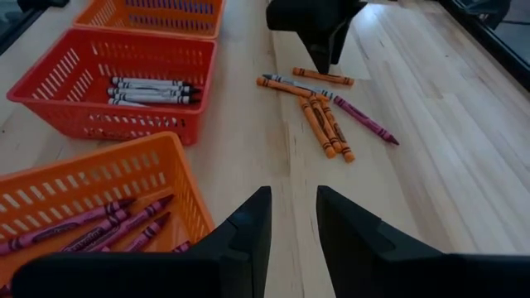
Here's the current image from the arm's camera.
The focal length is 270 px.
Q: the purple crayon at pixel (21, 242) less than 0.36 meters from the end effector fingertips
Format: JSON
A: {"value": true}
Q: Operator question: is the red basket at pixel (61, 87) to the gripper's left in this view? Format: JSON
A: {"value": true}
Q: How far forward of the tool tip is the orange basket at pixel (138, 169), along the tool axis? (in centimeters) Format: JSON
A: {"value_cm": 9.5}
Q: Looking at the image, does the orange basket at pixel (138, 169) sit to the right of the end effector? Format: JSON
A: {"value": false}
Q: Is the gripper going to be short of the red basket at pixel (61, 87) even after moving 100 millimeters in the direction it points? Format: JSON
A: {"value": true}
